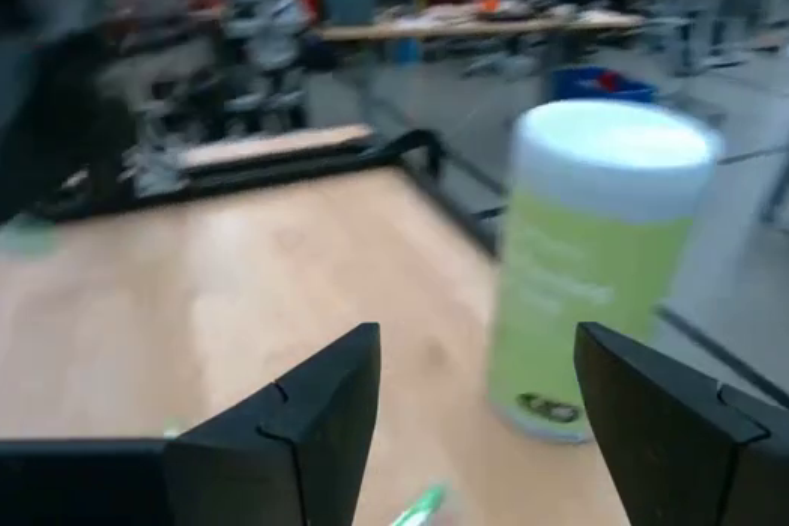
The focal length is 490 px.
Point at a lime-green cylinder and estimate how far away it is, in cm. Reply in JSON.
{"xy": [594, 271], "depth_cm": 25.7}
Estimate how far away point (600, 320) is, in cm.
27.3
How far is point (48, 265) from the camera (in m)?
0.491
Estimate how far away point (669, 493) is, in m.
0.071
